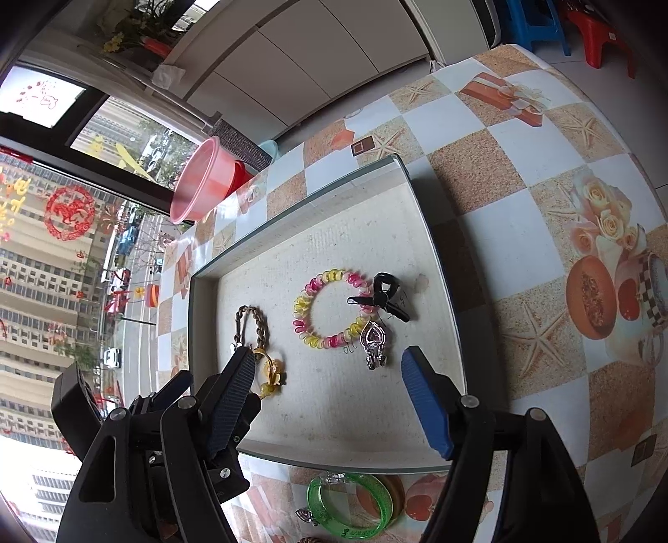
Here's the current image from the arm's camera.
Query: Of the two, the spot at (353, 501) and the spot at (162, 316), which is closest to the camera?
Result: spot at (353, 501)
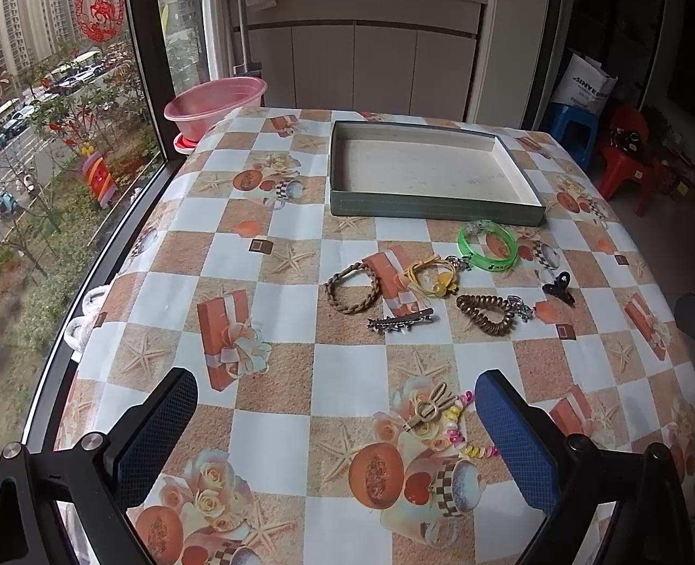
Query: Of the two, the spot at (266, 75) and the spot at (315, 304), which is closest to the camera?
Result: spot at (315, 304)
